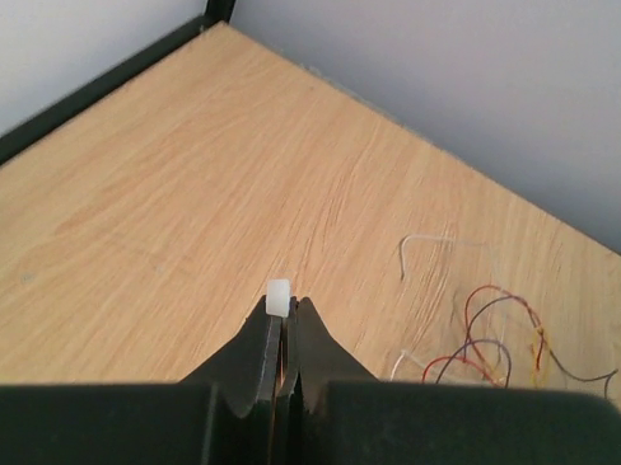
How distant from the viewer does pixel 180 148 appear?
0.47m

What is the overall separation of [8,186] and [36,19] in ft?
0.45

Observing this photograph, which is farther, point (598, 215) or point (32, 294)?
point (598, 215)

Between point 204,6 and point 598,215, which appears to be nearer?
point 204,6

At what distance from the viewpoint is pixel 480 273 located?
0.53m

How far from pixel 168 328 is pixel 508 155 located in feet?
1.81

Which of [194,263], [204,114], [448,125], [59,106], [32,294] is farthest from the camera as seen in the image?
[448,125]

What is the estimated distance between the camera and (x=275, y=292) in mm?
134

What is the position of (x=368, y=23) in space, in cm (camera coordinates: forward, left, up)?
(66.4, -7.5, 27.2)

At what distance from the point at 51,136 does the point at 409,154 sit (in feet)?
1.30

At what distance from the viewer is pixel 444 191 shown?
1.967ft

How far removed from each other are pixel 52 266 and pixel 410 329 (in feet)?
0.96

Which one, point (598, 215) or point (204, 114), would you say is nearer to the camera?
point (204, 114)

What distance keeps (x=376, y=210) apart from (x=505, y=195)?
0.22 metres

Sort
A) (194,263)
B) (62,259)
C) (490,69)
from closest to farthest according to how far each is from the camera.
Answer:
(62,259)
(194,263)
(490,69)

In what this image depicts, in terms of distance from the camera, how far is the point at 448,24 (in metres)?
0.63

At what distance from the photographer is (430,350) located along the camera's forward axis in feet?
1.42

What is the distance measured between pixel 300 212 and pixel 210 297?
14.0 centimetres

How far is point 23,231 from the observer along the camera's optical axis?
1.147 feet

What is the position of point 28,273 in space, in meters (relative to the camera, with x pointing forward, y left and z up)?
(0.331, 0.195, -0.029)

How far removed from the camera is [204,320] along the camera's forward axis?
36.4cm

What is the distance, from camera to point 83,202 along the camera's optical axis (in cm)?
38.7

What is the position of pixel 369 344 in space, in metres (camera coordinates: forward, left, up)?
(0.411, -0.048, -0.093)
